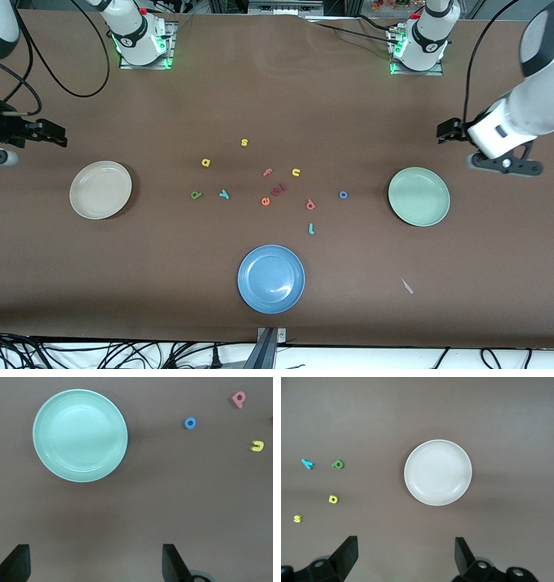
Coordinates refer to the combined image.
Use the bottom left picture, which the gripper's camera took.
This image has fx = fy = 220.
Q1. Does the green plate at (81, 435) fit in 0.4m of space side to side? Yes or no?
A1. yes

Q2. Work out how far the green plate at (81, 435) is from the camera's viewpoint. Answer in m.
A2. The camera is 0.488m from the green plate at (81, 435).

